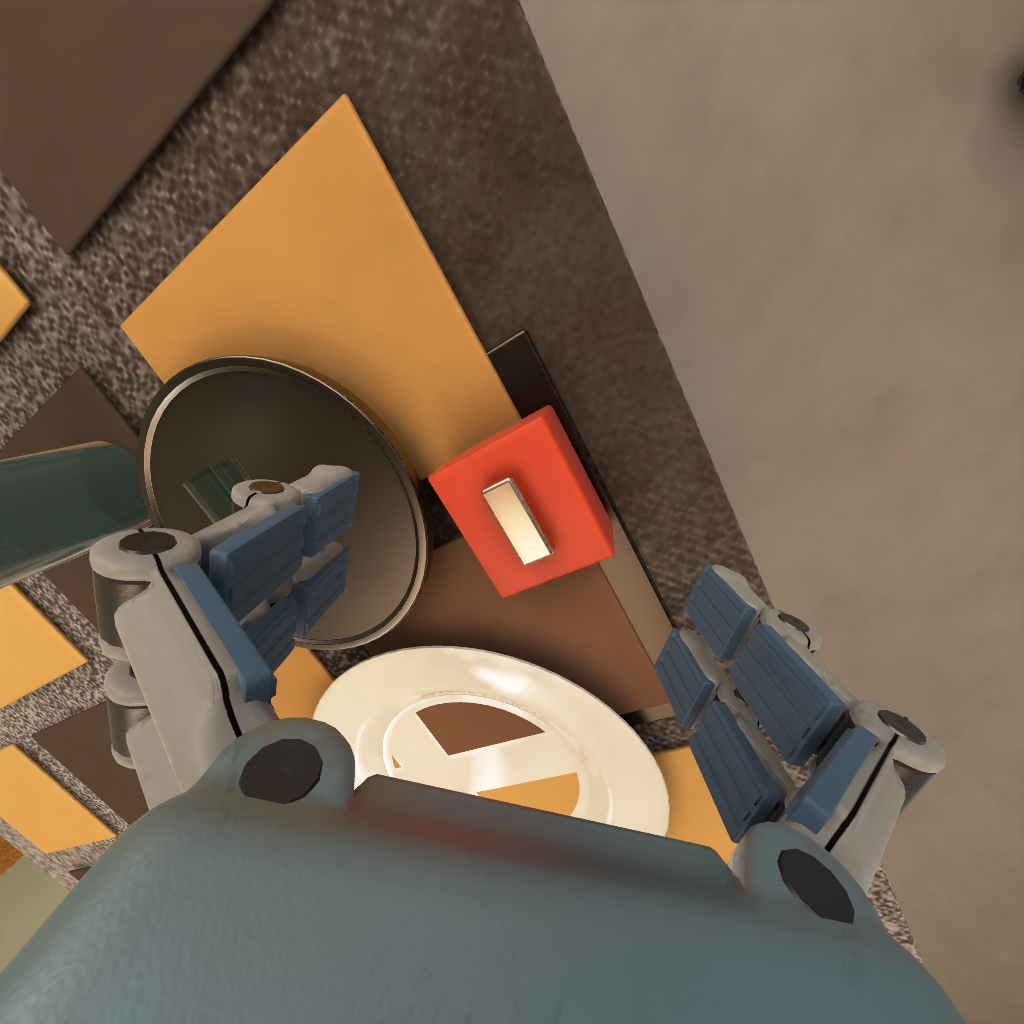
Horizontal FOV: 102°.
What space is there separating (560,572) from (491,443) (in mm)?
67

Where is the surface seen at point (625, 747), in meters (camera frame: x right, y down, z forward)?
(0.070, 0.144, 0.252)

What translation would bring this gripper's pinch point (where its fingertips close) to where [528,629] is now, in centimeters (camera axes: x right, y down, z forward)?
(0.8, 4.7, 9.9)

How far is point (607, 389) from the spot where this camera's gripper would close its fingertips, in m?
0.10

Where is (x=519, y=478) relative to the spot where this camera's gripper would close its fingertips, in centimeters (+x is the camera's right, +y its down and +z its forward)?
(0.1, -3.8, 2.9)

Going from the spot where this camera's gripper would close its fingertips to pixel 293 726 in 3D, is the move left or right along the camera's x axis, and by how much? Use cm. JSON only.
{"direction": "left", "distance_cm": 2.9}

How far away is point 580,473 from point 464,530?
0.06 metres

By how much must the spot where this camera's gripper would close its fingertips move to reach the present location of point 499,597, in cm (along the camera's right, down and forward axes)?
(-1.0, 2.7, 9.4)

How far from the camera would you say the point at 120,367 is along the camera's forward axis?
236mm

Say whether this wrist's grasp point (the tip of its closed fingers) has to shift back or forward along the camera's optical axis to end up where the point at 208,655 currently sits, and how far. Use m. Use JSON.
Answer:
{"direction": "back", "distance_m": 0.091}

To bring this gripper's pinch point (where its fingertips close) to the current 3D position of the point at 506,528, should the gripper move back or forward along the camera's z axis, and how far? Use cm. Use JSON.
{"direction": "forward", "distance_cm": 3.0}

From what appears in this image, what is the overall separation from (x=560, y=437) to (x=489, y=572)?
72mm

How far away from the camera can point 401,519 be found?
212 mm

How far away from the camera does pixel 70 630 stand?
340 millimetres

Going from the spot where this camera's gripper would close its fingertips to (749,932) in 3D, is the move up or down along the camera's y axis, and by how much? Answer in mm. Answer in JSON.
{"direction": "down", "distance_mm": 18}

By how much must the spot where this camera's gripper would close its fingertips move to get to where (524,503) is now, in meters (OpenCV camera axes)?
(0.003, -0.027, 0.025)

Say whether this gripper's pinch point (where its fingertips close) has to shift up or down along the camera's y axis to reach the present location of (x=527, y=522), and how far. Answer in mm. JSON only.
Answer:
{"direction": "up", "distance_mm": 19}

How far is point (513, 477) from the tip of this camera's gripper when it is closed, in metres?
0.04

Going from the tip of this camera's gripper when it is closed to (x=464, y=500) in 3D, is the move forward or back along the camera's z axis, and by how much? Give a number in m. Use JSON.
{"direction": "forward", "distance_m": 0.038}

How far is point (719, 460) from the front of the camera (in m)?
0.92
